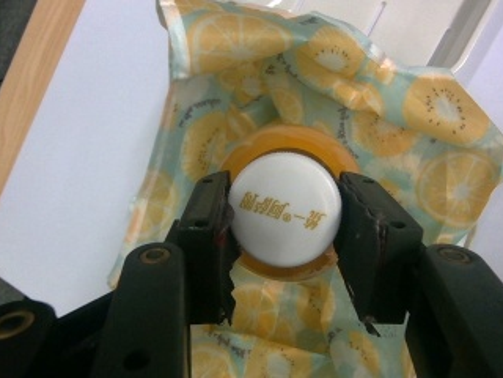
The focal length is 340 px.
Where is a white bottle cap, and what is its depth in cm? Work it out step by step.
Location: (283, 200)
Edges: (284, 153), (284, 266)
Apparent size = 266 - 153 = 113 px
Actual size ~ 3.2 cm
Depth = focal length * actual size / apparent size = 340 * 3.2 / 113 = 9.6 cm
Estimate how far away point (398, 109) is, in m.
0.196
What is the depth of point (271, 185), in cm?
9.4
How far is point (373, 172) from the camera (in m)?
0.240
